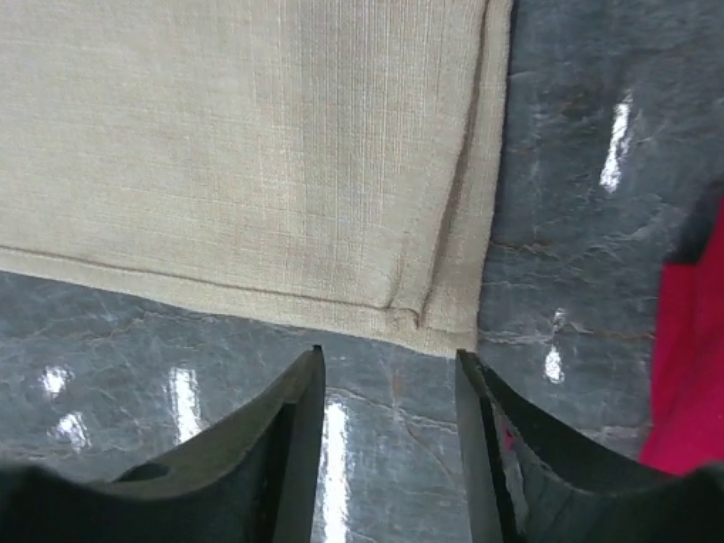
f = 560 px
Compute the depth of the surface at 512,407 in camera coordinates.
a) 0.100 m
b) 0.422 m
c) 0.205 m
a)

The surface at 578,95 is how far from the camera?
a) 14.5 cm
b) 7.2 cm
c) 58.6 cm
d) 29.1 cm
a)

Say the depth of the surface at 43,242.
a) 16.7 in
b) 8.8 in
b)

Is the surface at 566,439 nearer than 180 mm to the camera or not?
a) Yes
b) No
a)

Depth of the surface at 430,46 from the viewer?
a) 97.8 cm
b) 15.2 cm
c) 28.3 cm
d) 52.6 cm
b)

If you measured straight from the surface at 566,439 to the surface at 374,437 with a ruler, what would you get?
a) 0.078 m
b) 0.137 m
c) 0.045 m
b)

